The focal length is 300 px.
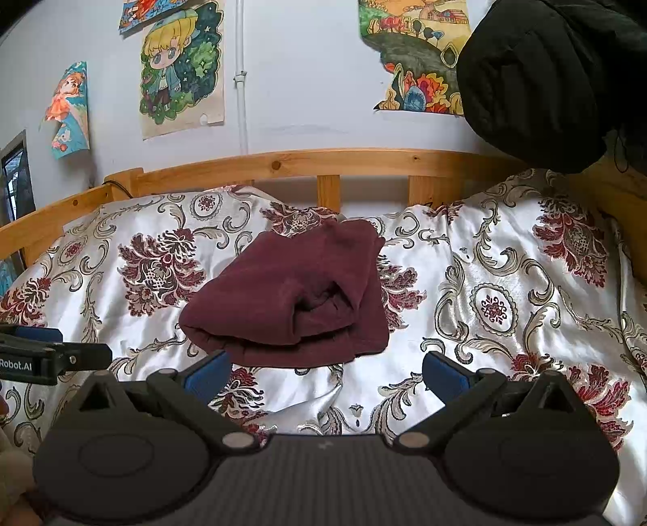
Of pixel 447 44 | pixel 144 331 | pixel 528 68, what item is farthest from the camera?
pixel 447 44

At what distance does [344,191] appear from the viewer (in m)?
0.612

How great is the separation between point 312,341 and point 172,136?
64.9 cm

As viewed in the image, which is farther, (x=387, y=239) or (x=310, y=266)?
(x=387, y=239)

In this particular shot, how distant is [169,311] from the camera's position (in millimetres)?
393

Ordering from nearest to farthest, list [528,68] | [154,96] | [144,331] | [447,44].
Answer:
[528,68] → [144,331] → [447,44] → [154,96]

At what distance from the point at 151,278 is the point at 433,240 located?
0.449 metres

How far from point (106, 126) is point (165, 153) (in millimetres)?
262

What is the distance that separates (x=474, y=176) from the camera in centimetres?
54.6

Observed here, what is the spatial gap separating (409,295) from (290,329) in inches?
6.74

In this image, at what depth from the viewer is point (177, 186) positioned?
2.017 ft

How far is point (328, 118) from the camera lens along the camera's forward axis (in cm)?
59.2

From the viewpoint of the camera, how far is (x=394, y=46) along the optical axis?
1.624 feet

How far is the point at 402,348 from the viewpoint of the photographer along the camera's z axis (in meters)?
0.335

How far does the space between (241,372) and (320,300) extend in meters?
0.124

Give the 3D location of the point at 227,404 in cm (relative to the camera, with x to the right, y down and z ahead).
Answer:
(-10.4, 12.8, 27.7)

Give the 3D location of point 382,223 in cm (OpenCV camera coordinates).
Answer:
(10.1, -10.3, 55.2)

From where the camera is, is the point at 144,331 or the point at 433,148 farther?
the point at 433,148

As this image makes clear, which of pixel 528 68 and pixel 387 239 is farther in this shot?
pixel 387 239

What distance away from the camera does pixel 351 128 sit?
1.957 feet

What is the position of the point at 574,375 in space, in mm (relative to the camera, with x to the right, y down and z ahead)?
(243, 95, 209)

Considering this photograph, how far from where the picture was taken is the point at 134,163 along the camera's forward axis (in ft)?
2.160

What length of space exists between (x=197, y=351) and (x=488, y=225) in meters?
0.471
